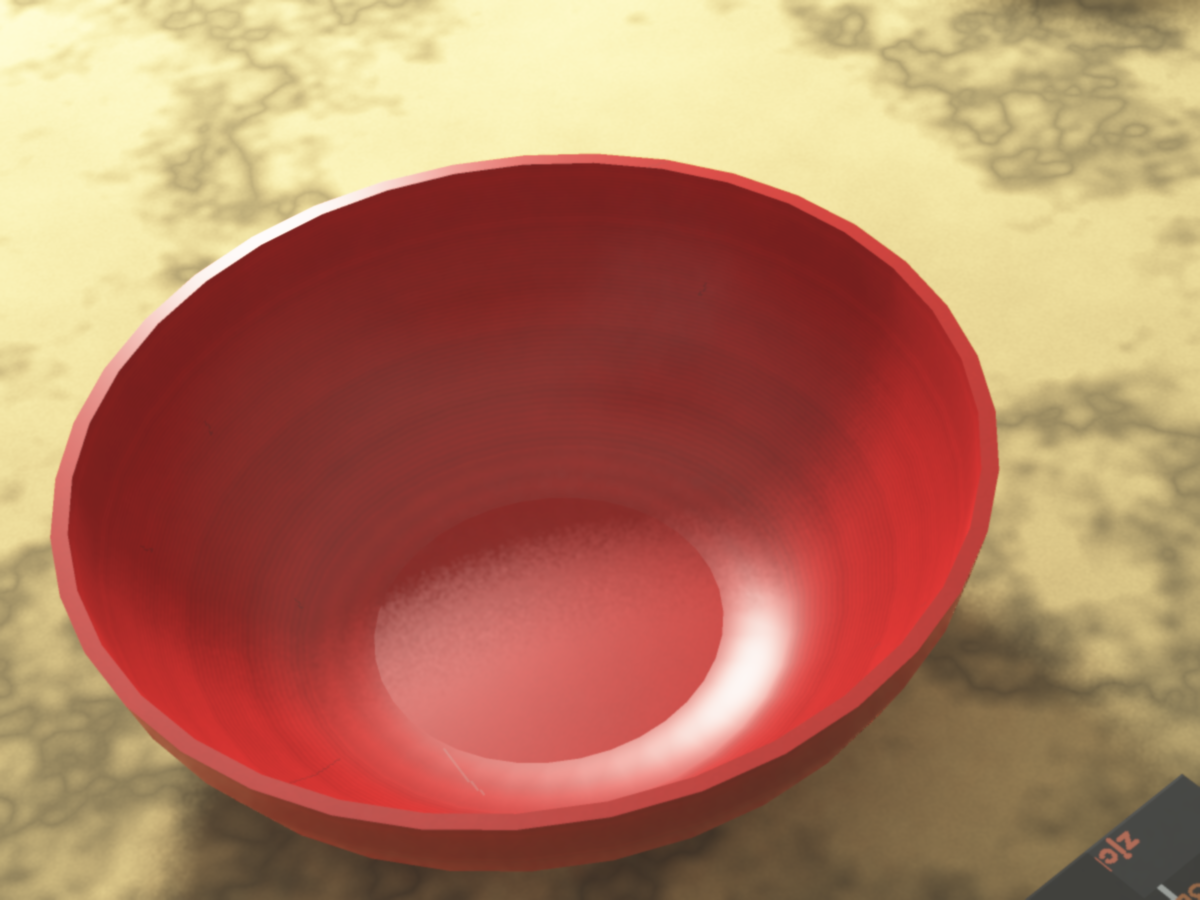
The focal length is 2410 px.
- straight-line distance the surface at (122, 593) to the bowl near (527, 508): 8.6cm
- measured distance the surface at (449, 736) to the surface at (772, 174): 17.5cm
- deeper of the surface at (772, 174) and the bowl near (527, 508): the surface at (772, 174)
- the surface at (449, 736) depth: 43.4cm
